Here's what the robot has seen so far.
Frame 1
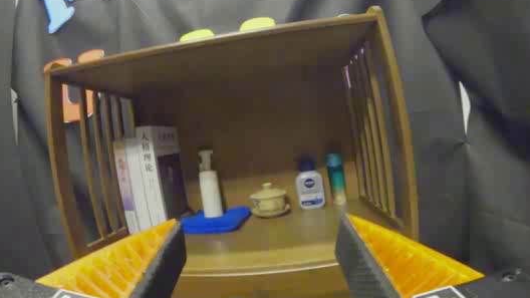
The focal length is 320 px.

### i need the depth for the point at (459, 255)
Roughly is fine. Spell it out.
one hundred five centimetres

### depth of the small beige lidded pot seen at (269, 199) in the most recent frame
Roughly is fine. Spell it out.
seventy-six centimetres

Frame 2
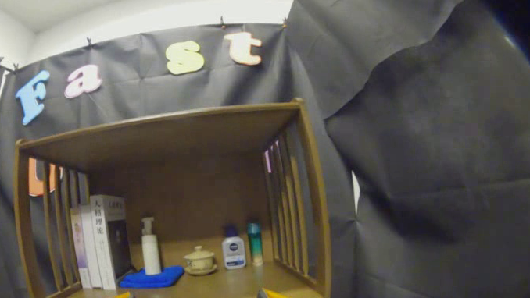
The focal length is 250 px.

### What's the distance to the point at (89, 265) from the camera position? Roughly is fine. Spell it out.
forty-four centimetres

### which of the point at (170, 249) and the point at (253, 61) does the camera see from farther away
the point at (253, 61)

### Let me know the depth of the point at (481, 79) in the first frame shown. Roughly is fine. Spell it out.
eighty-one centimetres

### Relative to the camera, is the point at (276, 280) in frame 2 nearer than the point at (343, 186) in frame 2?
yes

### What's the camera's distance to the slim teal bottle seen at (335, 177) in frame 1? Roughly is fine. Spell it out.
seventy-nine centimetres

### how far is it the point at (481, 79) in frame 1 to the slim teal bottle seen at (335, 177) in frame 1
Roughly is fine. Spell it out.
fifty-seven centimetres

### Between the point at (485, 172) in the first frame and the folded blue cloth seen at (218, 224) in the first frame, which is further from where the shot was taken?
the point at (485, 172) in the first frame

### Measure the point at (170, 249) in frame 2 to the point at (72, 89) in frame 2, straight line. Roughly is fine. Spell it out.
one hundred thirteen centimetres

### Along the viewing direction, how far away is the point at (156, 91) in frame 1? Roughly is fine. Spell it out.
seventy-seven centimetres

